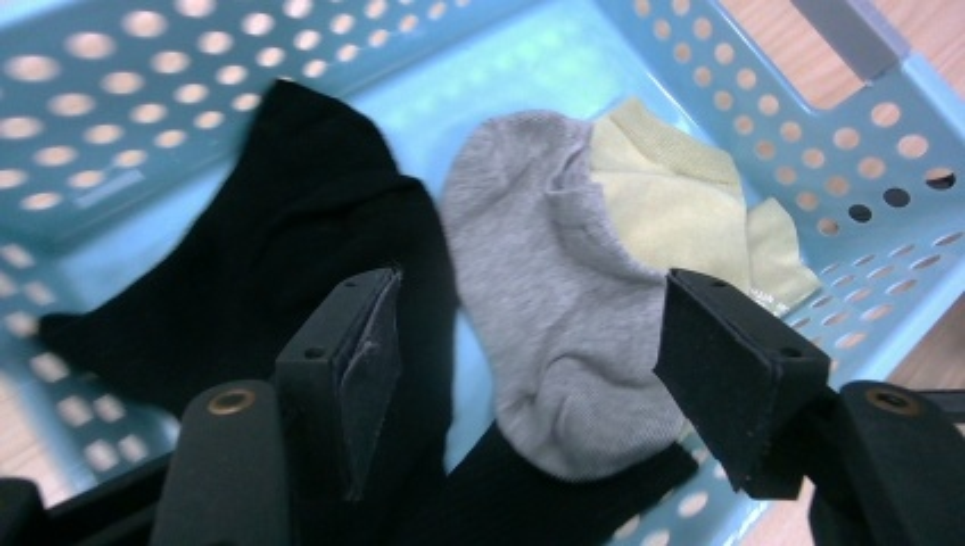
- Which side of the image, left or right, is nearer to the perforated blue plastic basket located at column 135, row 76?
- left
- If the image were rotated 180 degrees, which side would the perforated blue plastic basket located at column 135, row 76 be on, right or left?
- right
